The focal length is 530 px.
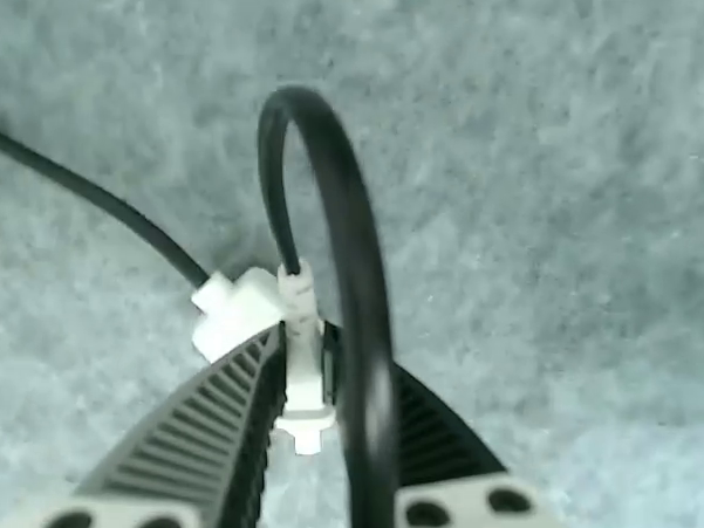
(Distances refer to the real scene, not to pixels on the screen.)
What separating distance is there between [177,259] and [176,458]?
74mm

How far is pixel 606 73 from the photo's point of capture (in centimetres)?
13.9

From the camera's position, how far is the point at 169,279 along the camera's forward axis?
0.151 m

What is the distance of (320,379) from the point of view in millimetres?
129

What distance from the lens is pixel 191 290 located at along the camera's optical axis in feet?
0.505

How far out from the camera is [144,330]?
0.520ft

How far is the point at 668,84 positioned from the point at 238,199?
118 mm

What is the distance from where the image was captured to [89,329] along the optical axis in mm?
155

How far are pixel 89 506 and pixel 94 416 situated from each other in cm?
11.3

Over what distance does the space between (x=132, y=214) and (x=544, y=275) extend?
0.398ft

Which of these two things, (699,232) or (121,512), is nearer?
(121,512)

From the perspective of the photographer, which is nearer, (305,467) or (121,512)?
(121,512)

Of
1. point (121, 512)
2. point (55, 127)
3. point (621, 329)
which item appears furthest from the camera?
point (621, 329)

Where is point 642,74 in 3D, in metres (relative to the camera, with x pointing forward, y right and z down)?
(0.140, 0.076, -0.049)

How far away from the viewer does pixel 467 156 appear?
144 mm

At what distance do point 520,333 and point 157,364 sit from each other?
116mm

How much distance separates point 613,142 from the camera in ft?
0.484

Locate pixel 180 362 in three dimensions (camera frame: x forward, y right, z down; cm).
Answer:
(16.7, -5.4, 3.1)

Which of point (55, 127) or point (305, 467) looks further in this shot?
point (305, 467)

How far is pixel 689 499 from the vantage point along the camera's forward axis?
199mm

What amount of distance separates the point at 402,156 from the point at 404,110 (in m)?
0.012

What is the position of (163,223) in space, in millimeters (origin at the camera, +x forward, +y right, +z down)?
(143, -51, -11)

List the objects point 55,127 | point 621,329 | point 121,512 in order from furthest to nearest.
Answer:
point 621,329 → point 55,127 → point 121,512
